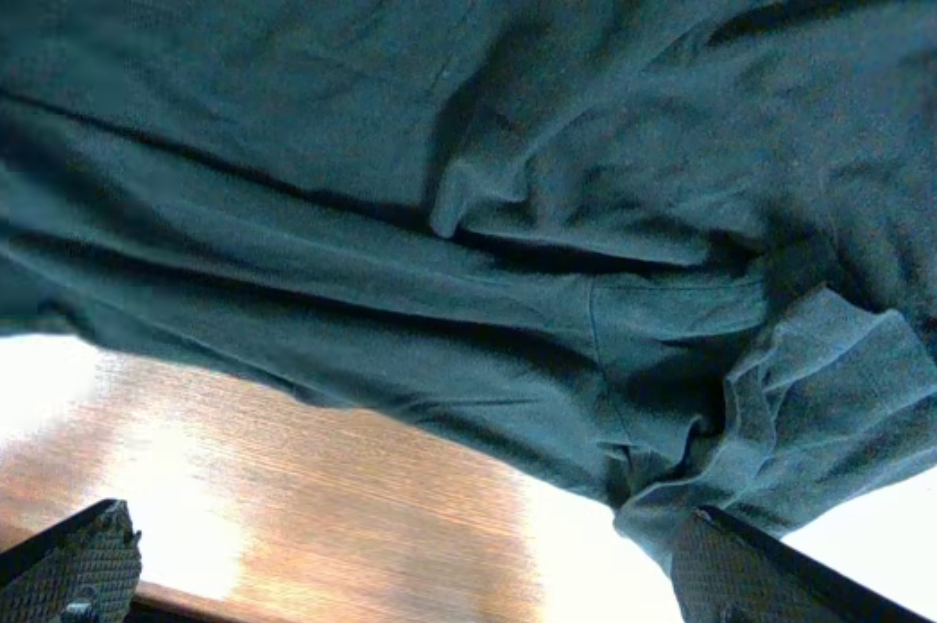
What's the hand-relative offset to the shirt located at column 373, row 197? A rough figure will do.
left: 2 centimeters / up: 1 centimeter / forward: 21 centimeters
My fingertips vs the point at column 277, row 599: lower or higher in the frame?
higher
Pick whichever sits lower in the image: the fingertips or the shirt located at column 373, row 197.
the fingertips
